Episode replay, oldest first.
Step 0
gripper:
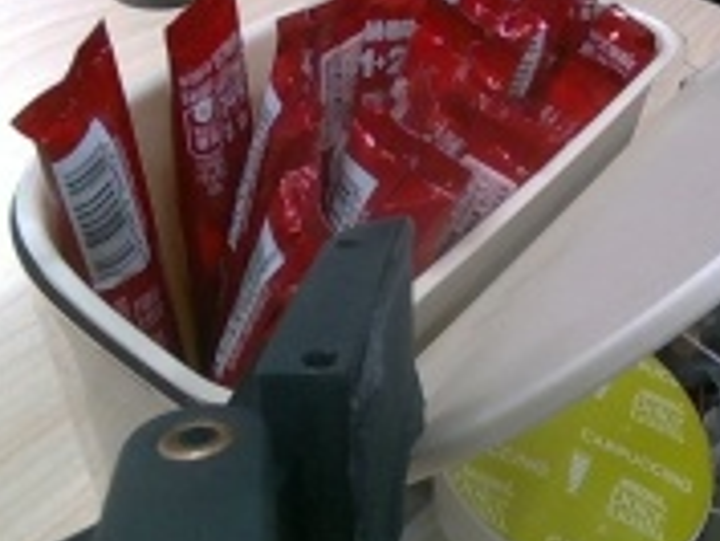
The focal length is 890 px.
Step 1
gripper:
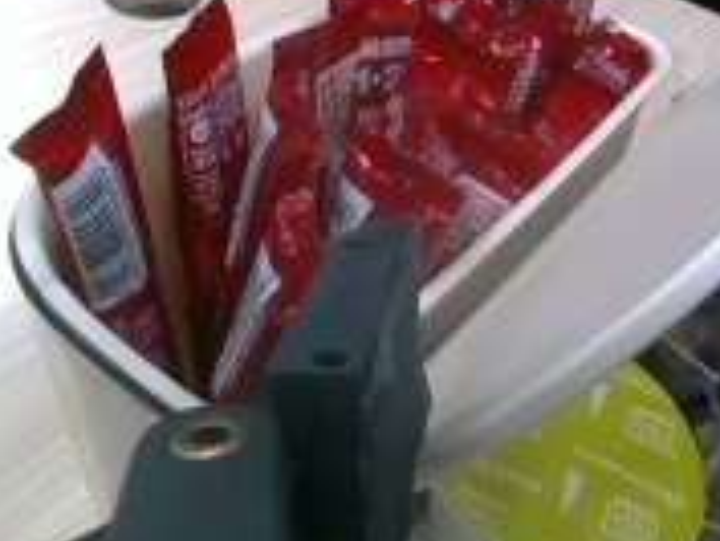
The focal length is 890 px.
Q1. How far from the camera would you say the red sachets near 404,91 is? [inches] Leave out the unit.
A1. 7.5

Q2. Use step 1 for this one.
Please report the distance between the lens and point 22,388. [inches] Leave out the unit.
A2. 12.0

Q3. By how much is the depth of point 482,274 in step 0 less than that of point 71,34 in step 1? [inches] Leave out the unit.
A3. 11.7

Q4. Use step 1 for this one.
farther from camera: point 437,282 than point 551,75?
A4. No.

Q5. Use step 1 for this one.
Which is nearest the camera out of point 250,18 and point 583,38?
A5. point 583,38

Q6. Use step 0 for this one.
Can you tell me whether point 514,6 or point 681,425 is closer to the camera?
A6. point 681,425

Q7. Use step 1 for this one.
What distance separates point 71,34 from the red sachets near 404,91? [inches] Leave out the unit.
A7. 12.7

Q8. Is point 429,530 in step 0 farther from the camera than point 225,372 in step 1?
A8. Yes.

